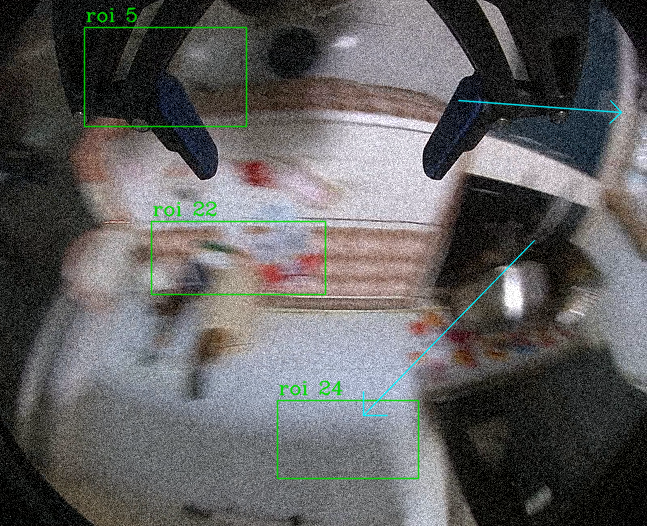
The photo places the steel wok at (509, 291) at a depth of 0.435 m.
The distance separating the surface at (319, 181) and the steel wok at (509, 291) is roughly 0.493 m.
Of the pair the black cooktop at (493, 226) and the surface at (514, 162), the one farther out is the black cooktop at (493, 226).
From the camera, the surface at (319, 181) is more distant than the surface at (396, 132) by 0.082 m.
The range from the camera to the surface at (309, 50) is 0.782 m.
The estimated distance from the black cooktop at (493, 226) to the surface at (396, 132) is 0.399 m.
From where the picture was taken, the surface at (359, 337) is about 0.727 m away.
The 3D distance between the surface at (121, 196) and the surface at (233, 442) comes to 0.741 m.
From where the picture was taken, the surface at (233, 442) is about 0.480 m away.
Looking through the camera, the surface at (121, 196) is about 0.521 m away.
